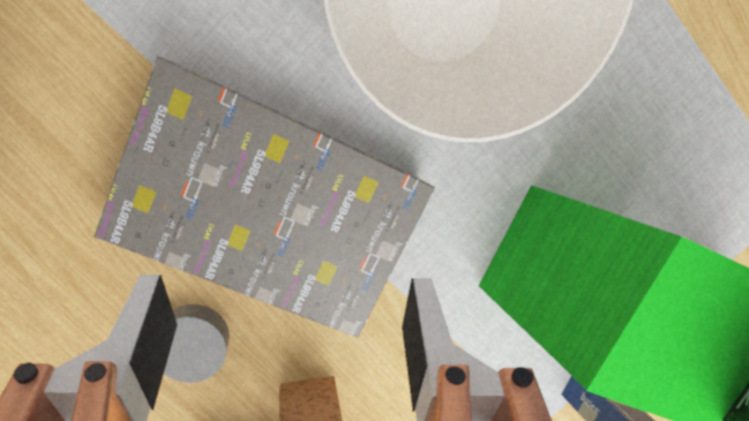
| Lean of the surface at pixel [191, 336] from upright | 90° |
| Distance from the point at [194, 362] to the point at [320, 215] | 13.0 centimeters |
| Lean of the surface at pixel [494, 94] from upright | 34° |
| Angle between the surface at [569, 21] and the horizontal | 56° |
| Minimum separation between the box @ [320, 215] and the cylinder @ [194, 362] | 3.2 centimeters |
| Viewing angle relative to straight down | 16° |
